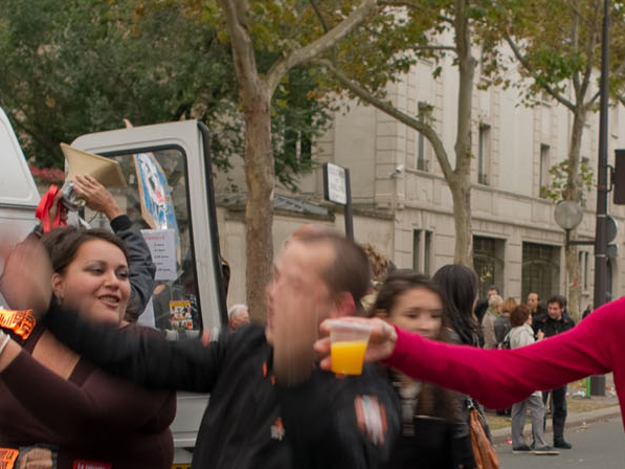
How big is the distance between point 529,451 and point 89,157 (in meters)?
6.51

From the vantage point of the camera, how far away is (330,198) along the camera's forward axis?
555 cm

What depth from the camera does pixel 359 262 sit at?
241 cm

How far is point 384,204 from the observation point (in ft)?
23.3

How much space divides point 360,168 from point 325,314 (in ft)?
17.4

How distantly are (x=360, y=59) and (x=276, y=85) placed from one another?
646 millimetres

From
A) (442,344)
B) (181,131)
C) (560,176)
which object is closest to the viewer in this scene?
(442,344)

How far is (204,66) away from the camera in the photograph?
725 centimetres

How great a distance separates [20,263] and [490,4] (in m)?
2.38

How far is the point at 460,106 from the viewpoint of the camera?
8.46 meters

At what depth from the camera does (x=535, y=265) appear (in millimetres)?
11424

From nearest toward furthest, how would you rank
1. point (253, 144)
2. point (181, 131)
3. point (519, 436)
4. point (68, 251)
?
point (68, 251) → point (181, 131) → point (253, 144) → point (519, 436)

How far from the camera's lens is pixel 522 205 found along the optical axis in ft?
33.0

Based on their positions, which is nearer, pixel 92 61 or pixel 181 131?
pixel 181 131

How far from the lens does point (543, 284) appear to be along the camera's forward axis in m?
12.0

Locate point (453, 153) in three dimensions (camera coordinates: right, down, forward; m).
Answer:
(0.91, -0.53, 7.97)

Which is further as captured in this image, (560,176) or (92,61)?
(560,176)

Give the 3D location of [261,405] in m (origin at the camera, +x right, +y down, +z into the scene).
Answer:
(-0.10, 0.34, 2.48)

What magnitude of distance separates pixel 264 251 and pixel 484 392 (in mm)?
3202

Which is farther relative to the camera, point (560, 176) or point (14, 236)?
point (560, 176)

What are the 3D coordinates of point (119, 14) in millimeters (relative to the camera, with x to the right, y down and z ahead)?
(-677, -779, 4531)

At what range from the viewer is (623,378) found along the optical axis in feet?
7.97

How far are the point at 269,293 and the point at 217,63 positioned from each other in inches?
205
